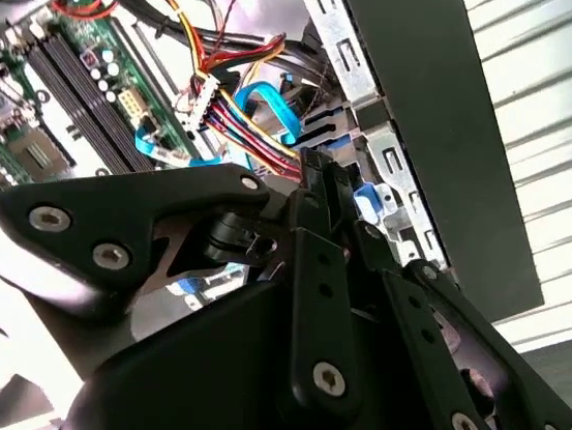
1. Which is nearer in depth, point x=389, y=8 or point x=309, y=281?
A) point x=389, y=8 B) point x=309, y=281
B
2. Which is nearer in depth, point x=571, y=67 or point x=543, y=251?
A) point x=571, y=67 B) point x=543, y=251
A
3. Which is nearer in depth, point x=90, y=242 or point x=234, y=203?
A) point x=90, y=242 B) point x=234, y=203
A
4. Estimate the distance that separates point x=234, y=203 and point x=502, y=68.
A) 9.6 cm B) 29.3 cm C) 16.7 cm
B
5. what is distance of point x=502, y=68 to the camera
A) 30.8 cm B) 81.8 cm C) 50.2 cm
A
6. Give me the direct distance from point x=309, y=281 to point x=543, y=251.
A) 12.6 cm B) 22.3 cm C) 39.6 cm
C
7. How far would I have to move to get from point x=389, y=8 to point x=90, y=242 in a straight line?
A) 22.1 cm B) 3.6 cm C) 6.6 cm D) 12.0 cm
D
